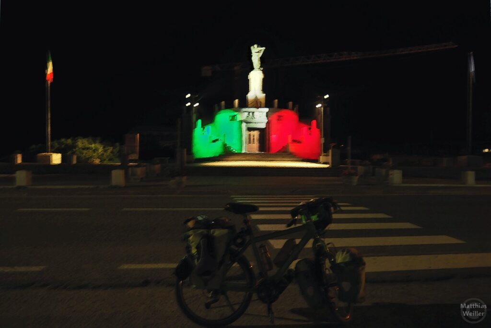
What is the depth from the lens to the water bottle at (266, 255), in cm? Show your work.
Opposite edges: (262, 244), (269, 271)
True size across the line of sight ≈ 24.8 cm
Apparent size = √((269 - 262)² + (271 - 244)²) = 28 px
Focal length ≈ 490 px
Depth = focal length · true size / apparent size = 490 · 24.8 / 28 = 434.0 cm
